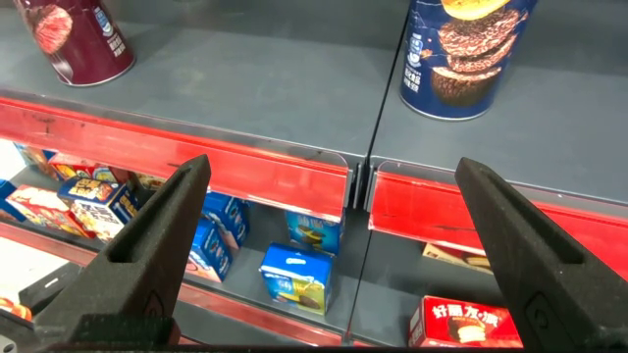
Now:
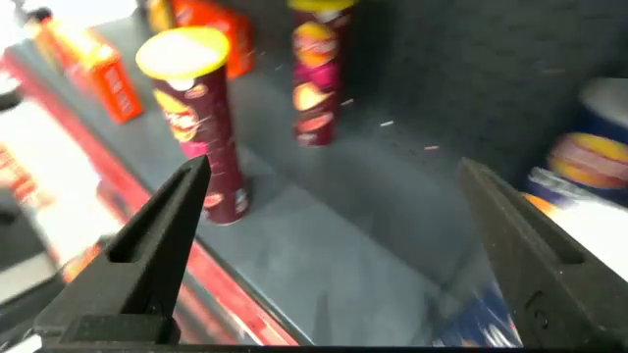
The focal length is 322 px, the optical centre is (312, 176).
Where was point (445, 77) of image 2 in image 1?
out of view
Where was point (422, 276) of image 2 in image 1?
[364, 47]
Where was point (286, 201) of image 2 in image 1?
[180, 43]
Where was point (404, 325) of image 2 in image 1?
[364, 85]
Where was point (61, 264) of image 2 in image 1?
out of view
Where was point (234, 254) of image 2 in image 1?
[128, 100]
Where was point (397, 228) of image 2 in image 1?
[320, 25]
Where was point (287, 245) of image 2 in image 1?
[197, 73]
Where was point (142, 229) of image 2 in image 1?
on the gripper
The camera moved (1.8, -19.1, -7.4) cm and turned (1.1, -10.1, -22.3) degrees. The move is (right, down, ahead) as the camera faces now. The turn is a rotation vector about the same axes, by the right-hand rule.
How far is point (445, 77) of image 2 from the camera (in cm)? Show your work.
Match in image 1: out of view, so can't triangulate
Estimated depth ≈ 40.4 cm
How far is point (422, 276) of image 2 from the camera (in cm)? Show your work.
Match in image 1: (364, 47)
Lens distortion: small
Without the rotation = (364, 47) rotated by (-1.1, 10.1, 22.3) degrees = (470, 89)
Parallax in y = 89 − 276 = -187 px
Pixels from centre = 89 − 176 = -87 px
Depth = (focal length × move down − pixels from centre × move ahead) ÷ parallax = (322 × (-19.1) − (-87) × (-7.4)) ÷ (-187) = (-6150.2 − 643.8) ÷ (-187) = -6794 ÷ (-187) = 36.3 cm
